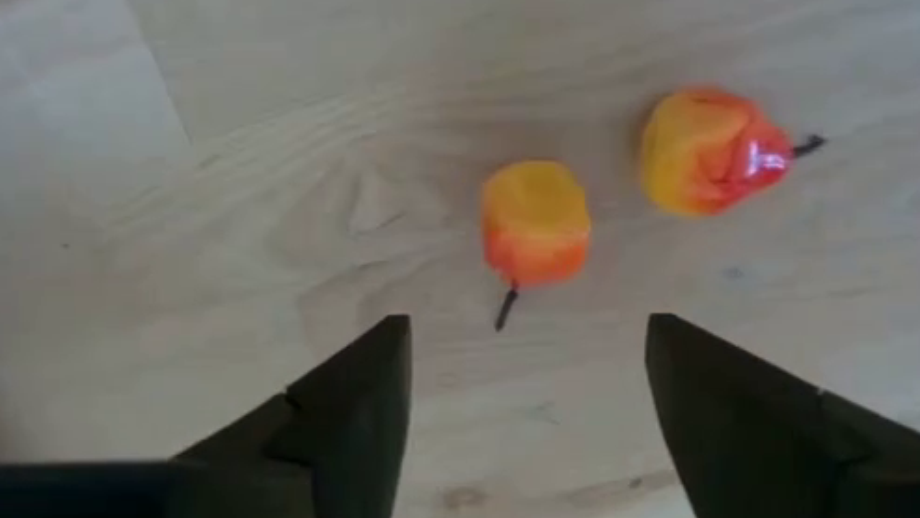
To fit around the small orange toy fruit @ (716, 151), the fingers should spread 3.2 centimeters.
